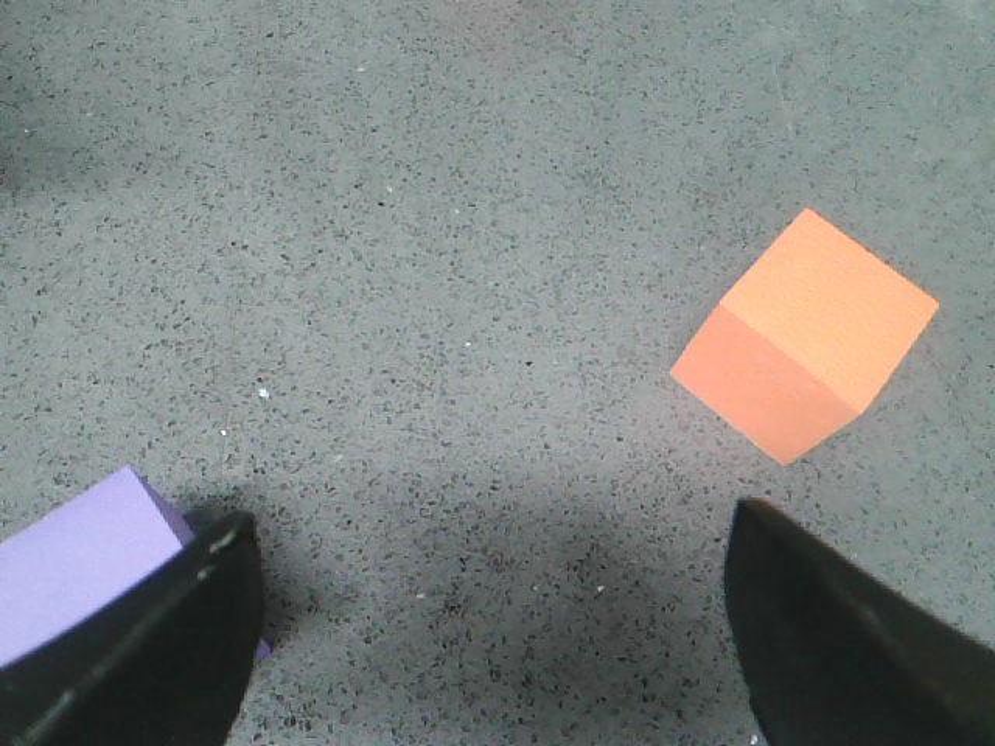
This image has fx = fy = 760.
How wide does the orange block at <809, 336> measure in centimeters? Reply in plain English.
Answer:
Roughly 5.9 cm.
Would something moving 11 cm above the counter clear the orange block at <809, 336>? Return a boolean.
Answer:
true
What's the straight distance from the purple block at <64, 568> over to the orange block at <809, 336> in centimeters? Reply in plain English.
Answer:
About 24.4 cm, straight-line.
